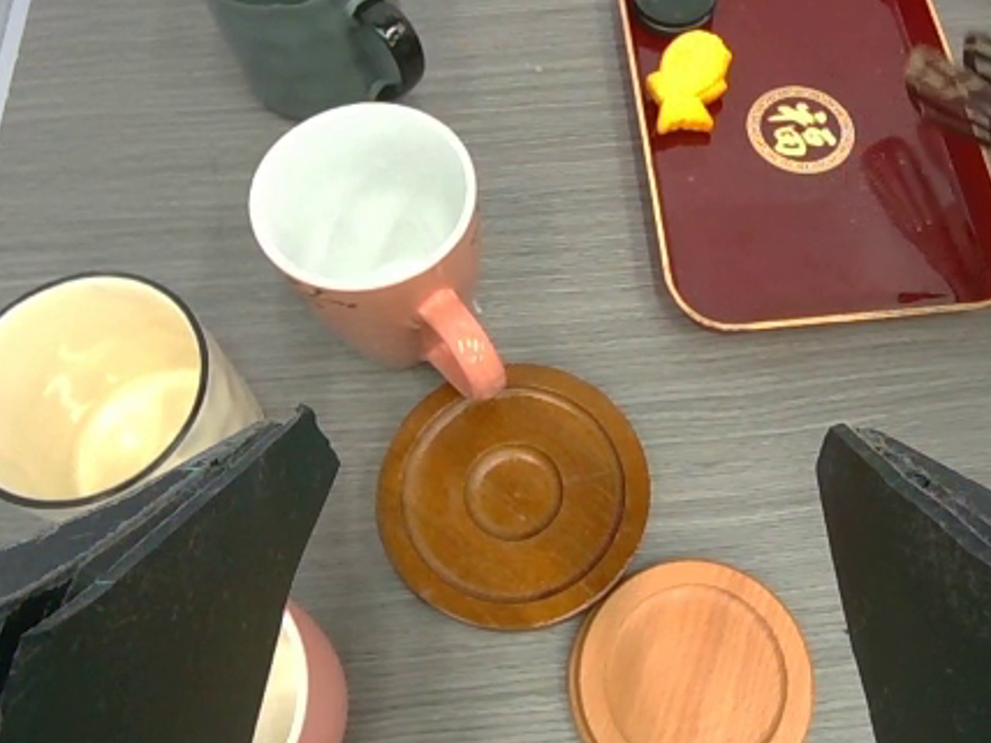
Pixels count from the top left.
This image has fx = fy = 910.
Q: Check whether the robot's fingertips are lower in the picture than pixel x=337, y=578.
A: no
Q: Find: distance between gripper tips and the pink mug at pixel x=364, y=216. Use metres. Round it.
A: 0.26
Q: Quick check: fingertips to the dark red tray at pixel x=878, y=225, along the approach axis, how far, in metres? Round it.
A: 0.24
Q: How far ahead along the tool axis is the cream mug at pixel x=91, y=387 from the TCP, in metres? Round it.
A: 0.13
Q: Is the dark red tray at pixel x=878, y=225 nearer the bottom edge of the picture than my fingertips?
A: no
